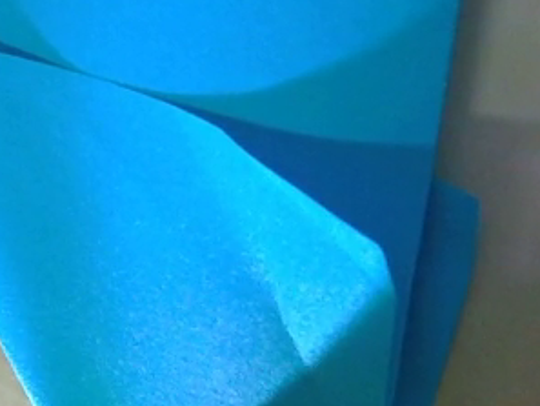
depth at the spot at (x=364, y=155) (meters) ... 0.068
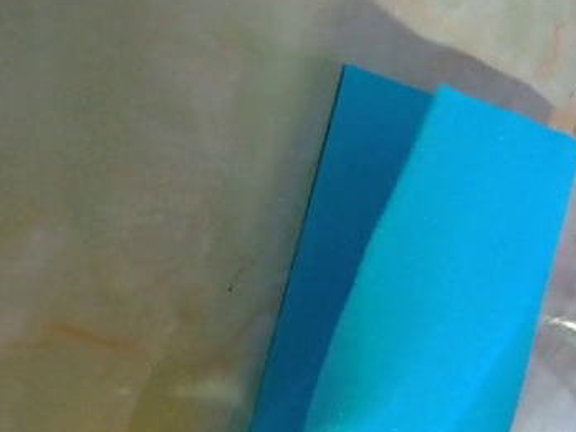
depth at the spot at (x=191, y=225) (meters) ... 0.076
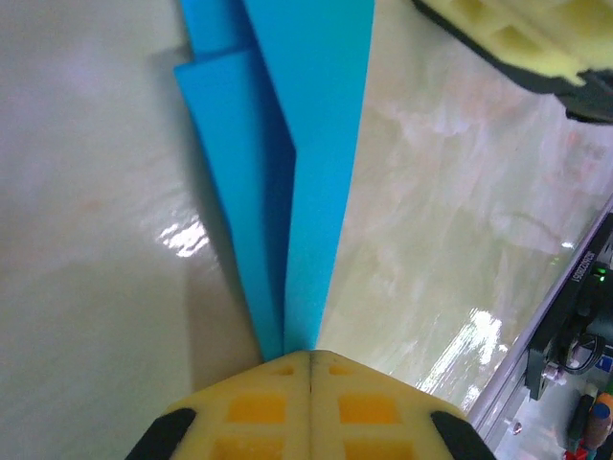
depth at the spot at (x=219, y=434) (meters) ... 0.058
